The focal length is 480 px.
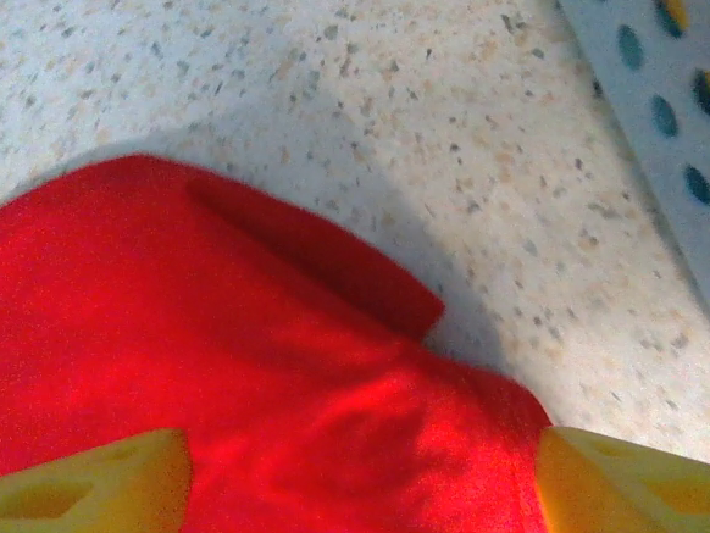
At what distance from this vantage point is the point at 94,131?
0.438ft

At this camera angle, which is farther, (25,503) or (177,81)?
(177,81)

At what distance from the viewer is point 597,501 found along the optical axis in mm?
70

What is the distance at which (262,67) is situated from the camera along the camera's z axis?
12.5 centimetres

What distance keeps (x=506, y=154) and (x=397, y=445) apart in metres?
0.075

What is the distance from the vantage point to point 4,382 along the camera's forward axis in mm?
138

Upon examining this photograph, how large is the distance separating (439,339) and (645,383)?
0.170 ft

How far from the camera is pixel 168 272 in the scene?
119 mm

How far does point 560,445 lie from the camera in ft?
0.271

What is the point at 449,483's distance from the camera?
120 mm

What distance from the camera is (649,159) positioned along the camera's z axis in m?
0.103

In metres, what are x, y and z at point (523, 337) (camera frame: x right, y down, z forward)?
(0.043, 0.018, 0.120)

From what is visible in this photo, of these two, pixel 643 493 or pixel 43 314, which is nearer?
pixel 643 493

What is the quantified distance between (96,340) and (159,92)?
7.0 cm

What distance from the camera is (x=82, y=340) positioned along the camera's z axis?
131 mm

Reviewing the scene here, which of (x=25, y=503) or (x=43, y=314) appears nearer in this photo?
(x=25, y=503)

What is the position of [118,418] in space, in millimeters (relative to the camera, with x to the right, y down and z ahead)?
(-67, 43, 133)

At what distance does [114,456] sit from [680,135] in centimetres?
11.5

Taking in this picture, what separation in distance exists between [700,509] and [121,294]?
129 millimetres

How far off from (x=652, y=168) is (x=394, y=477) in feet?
0.296

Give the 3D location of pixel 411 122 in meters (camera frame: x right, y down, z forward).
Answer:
(0.014, -0.036, 0.120)
